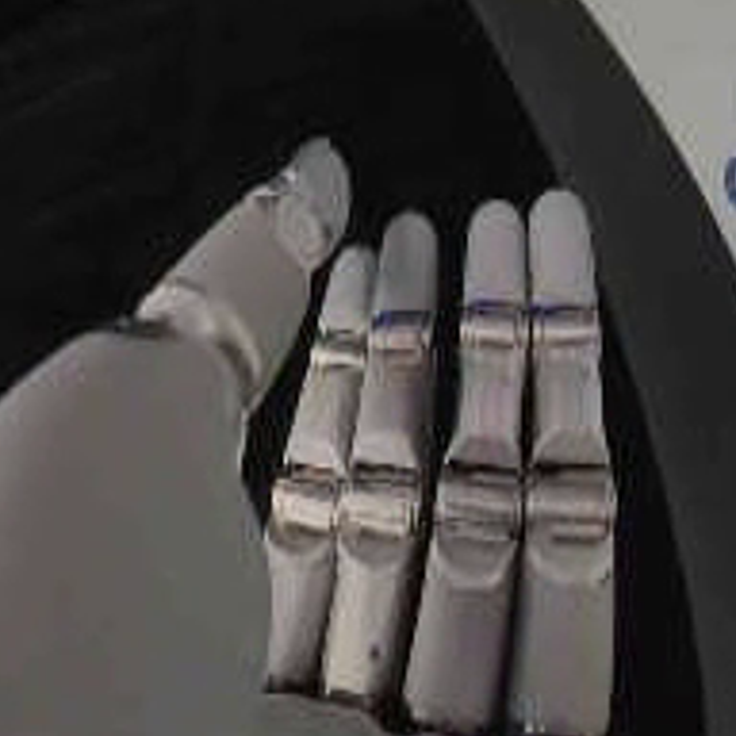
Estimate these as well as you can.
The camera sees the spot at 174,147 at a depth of 846 millimeters.
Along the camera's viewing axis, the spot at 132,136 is 871 millimeters out.
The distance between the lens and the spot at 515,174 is 749 millimeters.
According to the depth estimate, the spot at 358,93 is 832 millimeters from the camera.
